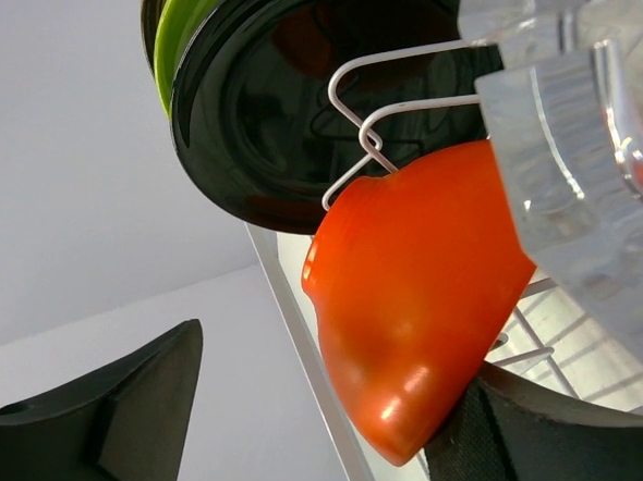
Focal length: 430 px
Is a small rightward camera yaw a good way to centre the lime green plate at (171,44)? No.
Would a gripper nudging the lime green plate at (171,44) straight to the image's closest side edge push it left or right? Left.
